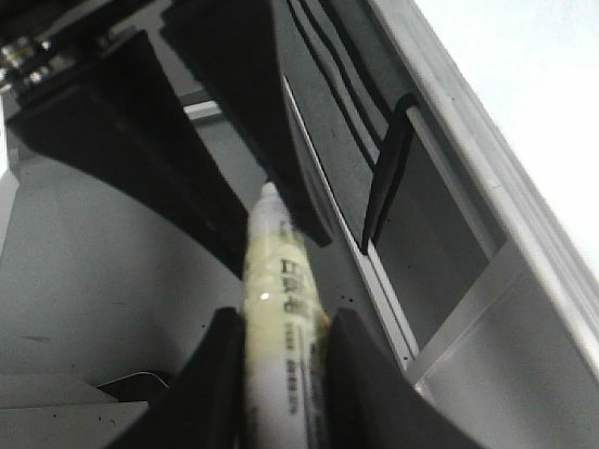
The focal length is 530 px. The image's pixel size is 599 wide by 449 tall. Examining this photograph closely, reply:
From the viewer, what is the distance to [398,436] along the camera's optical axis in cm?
6.9

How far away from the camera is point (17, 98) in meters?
0.103

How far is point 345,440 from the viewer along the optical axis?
0.069 m

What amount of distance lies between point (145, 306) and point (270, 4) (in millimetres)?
1071

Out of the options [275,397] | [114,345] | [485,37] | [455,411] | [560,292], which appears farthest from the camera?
[114,345]

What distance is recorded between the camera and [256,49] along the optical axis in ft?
0.339

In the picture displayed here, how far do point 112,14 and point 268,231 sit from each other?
0.193ft

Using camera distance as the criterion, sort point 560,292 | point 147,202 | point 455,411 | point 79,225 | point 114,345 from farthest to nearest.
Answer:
point 79,225, point 114,345, point 455,411, point 560,292, point 147,202

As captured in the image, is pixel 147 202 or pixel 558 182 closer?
pixel 147 202

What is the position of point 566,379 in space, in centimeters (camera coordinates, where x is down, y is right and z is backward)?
(9.1, 15.7, -32.1)

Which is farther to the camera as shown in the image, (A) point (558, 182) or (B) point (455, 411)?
(B) point (455, 411)

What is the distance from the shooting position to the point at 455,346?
46.6 centimetres

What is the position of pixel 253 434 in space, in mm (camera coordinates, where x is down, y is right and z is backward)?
(27, -6, -71)

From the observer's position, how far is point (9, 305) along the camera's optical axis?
1.110 m

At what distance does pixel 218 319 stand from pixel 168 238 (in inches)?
43.70

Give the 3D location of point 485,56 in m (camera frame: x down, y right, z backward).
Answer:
(-0.083, 0.092, -0.263)

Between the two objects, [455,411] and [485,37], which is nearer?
[485,37]

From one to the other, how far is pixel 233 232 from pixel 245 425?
67mm

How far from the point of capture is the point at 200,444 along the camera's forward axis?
0.068 m

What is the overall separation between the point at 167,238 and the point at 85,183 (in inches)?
10.16

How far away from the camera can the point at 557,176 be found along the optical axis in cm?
23.3

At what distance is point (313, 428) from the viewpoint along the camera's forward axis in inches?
3.27
